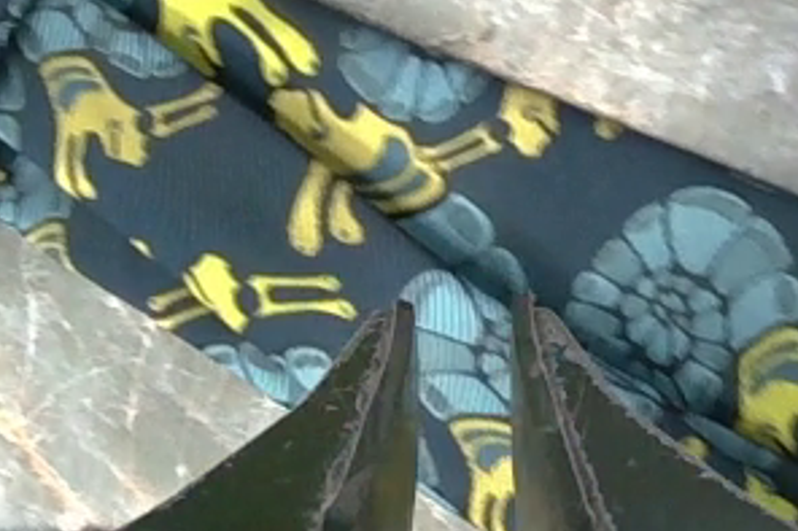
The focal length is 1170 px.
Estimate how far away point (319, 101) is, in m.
0.198
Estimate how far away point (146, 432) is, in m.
0.224
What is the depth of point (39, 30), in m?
0.213
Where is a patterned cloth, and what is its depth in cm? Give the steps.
Position in the image: (276, 171)
Opposite edges: (262, 388), (408, 43)
Size in pixels = sqrt((408 - 262)^2 + (388 - 43)^2) = 375 px
True size ≈ 6.6 cm
Depth = focal length * true size / size in pixels = 1170 * 6.6 / 375 = 20.6 cm
